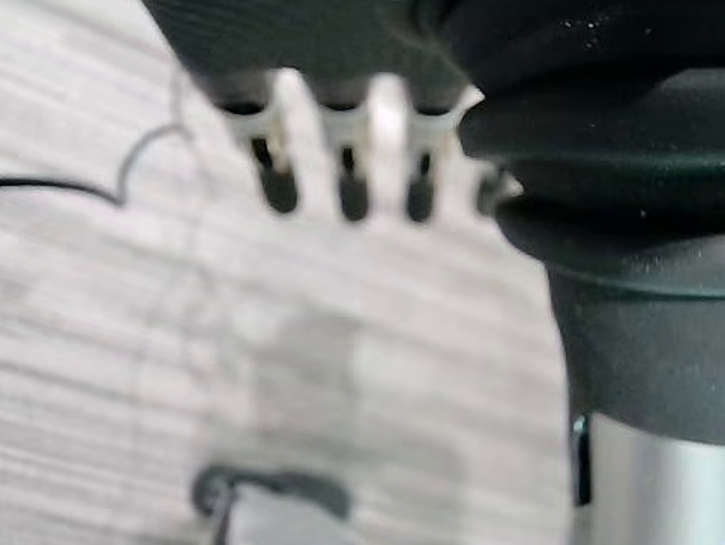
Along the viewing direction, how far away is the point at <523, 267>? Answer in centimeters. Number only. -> 73.2
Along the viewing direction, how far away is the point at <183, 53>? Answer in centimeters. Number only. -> 10.3
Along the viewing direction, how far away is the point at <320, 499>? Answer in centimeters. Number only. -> 54.9
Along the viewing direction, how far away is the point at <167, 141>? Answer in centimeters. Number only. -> 61.6
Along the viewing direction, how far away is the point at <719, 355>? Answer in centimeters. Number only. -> 6.0
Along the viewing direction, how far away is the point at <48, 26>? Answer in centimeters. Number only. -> 61.1
